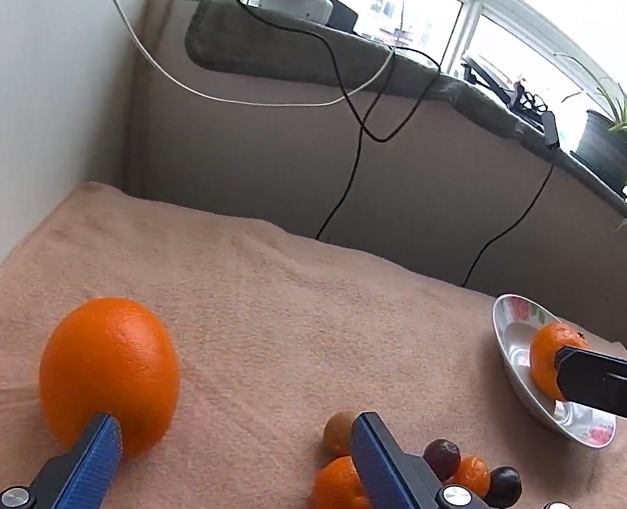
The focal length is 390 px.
the spot at (x=242, y=202)/the spot at (x=163, y=298) closer to camera - the spot at (x=163, y=298)
measured distance the spot at (x=242, y=202) to the spot at (x=269, y=148) - 8.0 centimetres
depth order the spot at (x=269, y=148) vs the spot at (x=336, y=264) - farther - the spot at (x=269, y=148)
the spot at (x=428, y=135) distance from viewpoint - 45.5 centimetres
spatial distance the spot at (x=218, y=158) to the spot at (x=163, y=298) - 26.4 centimetres
distance from the spot at (x=428, y=135) to the spot at (x=336, y=264) - 23.2 centimetres
depth reading for the spot at (x=218, y=158) - 45.5 centimetres
distance camera to the spot at (x=321, y=142) - 45.0 centimetres
